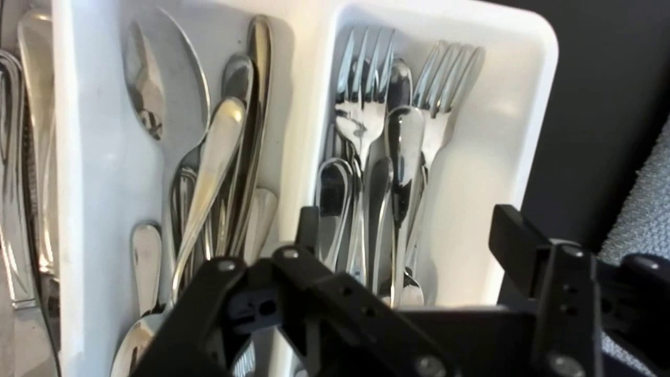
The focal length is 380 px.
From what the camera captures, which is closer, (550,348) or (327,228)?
(550,348)

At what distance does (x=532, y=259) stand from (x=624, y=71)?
0.162 metres

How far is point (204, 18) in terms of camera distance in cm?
17.8

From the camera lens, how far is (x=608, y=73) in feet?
0.725

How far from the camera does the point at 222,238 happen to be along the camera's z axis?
18.5cm

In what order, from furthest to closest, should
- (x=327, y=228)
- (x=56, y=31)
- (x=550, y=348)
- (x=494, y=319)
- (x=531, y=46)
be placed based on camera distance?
1. (x=327, y=228)
2. (x=531, y=46)
3. (x=56, y=31)
4. (x=494, y=319)
5. (x=550, y=348)

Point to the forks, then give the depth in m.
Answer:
[366, 118], 0.196 m

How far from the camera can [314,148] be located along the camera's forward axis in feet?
0.608

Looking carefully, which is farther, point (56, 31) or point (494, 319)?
point (56, 31)

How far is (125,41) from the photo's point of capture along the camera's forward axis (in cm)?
16.3

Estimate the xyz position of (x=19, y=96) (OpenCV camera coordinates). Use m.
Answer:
(-0.141, -0.041, 0.171)

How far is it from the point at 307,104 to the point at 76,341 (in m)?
0.143

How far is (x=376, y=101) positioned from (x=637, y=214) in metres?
0.174

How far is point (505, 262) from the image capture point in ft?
0.502

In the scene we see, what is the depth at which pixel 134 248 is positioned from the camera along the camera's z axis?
185 mm

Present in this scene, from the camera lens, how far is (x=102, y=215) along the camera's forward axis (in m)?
0.164

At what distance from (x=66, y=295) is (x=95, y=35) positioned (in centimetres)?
10.4

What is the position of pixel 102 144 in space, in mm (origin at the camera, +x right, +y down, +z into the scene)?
(-97, -19, 158)
